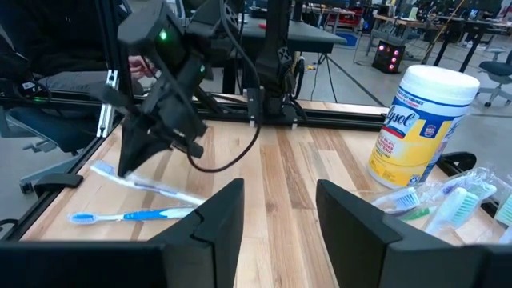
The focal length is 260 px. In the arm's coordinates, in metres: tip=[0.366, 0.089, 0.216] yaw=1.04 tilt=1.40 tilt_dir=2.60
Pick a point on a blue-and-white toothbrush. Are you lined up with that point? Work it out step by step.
Blue-and-white toothbrush: pixel (128, 214)
Going straight down, the gripper lands: below the picture
Error right in the picture ≈ -0.175 m
Error up in the picture ≈ 0.182 m
Picture right, in the arm's axes = (cos(yaw), sin(yaw)) = (cos(1.04), sin(1.04)) = (0.506, 0.862)
Picture up, in the arm's axes = (-sin(yaw), cos(yaw)) = (-0.862, 0.506)
Move = error right × picture right + error up × picture up = -0.175 × (0.506, 0.862) + 0.182 × (-0.862, 0.506) = (-0.245, -0.059) m
New position = tip + move = (0.366, 0.089) + (-0.245, -0.059) = (0.121, 0.030) m
Length of the move = √((-0.245)² + (-0.059)²) = 0.252 m
Lined up (within 0.02 m)? 0.252 ≥ 0.02, so no
